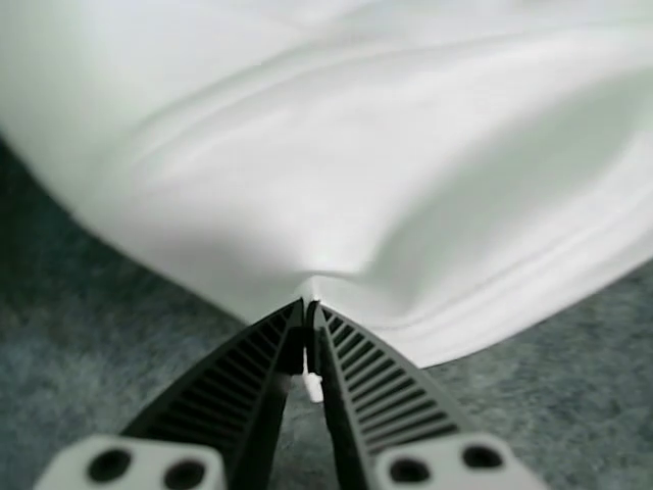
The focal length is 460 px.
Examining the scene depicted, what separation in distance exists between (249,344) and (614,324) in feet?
0.325

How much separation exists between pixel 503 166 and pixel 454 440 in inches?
2.88

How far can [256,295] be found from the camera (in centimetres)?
13.2

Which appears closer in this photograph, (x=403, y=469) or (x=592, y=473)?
(x=403, y=469)

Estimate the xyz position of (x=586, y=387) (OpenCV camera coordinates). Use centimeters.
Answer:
(7.7, 4.2, 13.4)

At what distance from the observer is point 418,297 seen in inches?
5.25

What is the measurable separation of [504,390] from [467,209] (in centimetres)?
5.5

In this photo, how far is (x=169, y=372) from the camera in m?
0.141

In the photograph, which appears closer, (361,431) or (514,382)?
(361,431)

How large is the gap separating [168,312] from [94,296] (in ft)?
0.071

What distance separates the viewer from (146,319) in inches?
5.34

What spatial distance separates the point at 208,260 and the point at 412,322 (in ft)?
0.200

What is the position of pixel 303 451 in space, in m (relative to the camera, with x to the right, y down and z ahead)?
(-0.005, 0.066, 0.147)

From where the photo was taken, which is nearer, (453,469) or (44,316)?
(453,469)

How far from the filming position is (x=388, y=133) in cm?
11.7

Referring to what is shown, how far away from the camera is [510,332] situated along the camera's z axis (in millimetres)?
130

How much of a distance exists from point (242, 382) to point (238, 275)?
40mm

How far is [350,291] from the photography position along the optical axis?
0.133 meters

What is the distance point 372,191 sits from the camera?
0.401 feet

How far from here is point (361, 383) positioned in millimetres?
94

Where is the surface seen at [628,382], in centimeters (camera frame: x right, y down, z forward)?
(8.9, 4.1, 13.3)
